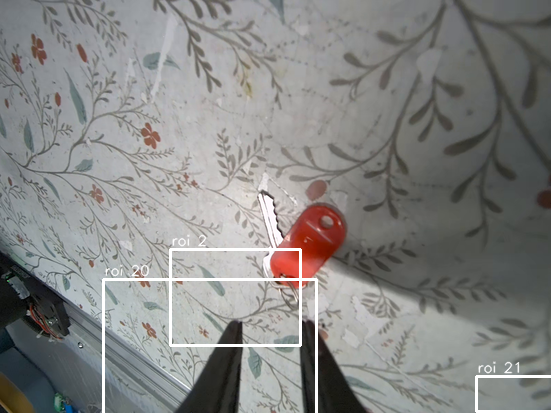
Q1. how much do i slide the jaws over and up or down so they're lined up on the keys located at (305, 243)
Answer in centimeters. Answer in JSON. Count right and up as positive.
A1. {"right_cm": 1.8, "up_cm": 2.0}

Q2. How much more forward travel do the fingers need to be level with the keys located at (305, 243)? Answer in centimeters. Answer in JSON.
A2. {"answer_cm": 3.0}

